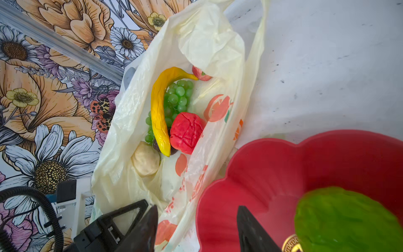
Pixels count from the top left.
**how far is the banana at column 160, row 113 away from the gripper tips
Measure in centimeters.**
about 20.0 centimeters

